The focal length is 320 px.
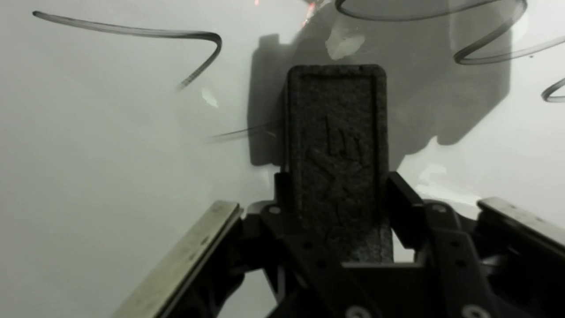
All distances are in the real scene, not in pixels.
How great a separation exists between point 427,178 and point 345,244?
0.09 meters

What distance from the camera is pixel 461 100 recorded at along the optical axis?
0.680 ft

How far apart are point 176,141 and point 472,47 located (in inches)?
7.64

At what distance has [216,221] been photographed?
0.11 m

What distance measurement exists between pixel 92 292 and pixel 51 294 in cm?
2.4

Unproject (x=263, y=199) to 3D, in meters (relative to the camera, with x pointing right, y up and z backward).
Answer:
(-0.012, -0.026, -0.205)

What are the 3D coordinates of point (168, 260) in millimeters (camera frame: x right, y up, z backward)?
(-33, -30, -94)

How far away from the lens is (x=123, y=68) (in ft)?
0.63

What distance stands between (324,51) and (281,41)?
0.03 meters

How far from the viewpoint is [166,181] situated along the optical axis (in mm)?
200

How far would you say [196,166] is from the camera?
20.0 centimetres

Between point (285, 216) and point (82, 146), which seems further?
point (82, 146)

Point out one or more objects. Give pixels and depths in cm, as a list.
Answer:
- whiteboard [111, 154]: 19.6 cm

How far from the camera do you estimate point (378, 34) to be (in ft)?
0.66

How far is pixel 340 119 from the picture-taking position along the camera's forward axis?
6.48 inches

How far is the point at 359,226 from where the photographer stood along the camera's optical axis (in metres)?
0.15

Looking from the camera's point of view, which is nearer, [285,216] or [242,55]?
[285,216]

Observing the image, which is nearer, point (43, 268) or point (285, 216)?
point (285, 216)
